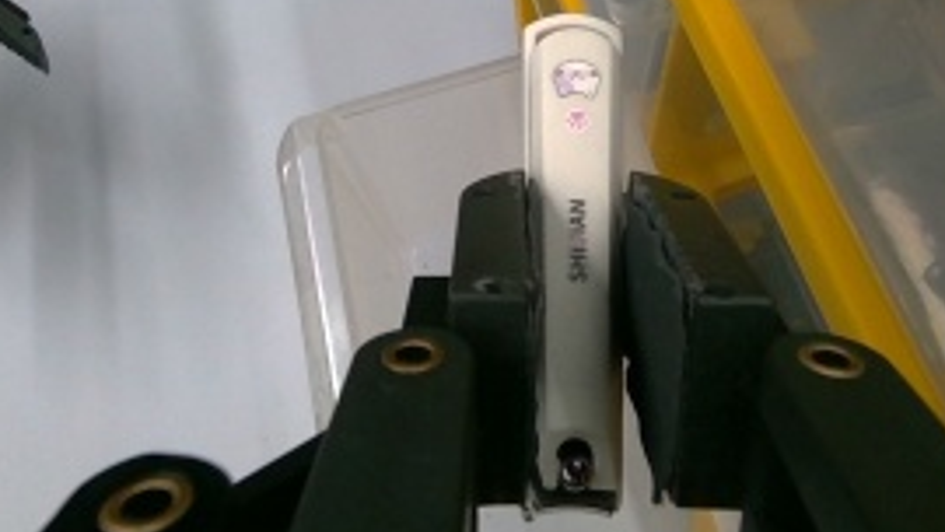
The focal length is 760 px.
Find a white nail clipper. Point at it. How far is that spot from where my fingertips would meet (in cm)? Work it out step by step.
Where the fingertips would meet: pixel (559, 222), depth ≈ 11.2 cm
White nail clipper: pixel (575, 43), depth ≈ 9.1 cm
Ahead = object depth - fingertip depth = 9.1 - 11.2 = -2.1 cm
Right of the fingertips ≈ 0.0 cm
Down from the fingertips ≈ -2.3 cm
Total distance = √(ahead² + right² + down²) = √((-2.1)² + 0.0² + (-2.3)²) = 3.1 cm
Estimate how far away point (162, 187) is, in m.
0.400
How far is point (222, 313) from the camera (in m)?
0.368
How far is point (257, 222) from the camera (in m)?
0.390
